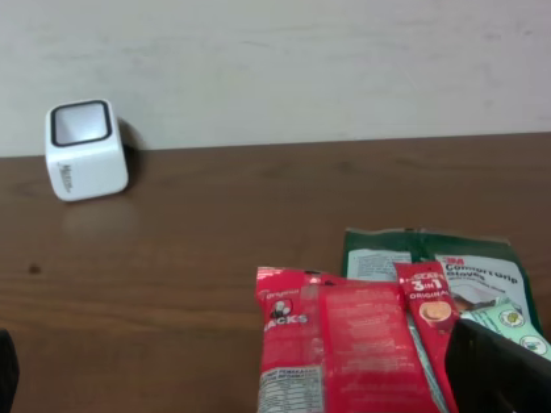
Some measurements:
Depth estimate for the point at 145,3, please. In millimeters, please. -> Estimated at 506 millimeters.
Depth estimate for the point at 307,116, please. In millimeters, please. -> Estimated at 590 millimeters.
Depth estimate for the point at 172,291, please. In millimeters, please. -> Estimated at 358 millimeters.
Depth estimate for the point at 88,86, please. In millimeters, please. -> Estimated at 556 millimeters.
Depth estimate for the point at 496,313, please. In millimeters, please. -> Estimated at 276 millimeters.
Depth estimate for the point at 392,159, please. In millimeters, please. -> Estimated at 562 millimeters.
